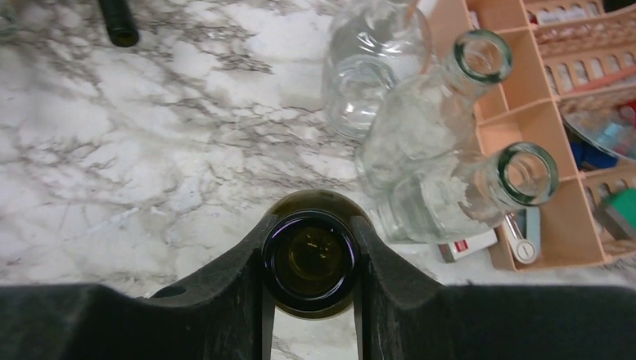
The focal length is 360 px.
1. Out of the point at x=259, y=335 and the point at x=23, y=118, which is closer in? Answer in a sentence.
From the camera's viewpoint, the closer of the point at x=259, y=335 and the point at x=23, y=118 is the point at x=259, y=335.
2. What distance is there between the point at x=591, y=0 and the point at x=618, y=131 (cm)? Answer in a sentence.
The segment joining the point at x=591, y=0 and the point at x=618, y=131 has a length of 23.1 cm.
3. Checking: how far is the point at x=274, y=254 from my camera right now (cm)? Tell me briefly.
The point at x=274, y=254 sits 11.9 cm from the camera.
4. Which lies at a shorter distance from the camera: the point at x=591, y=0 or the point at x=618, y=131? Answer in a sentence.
When the point at x=591, y=0 and the point at x=618, y=131 are compared by distance to the camera, the closer is the point at x=618, y=131.
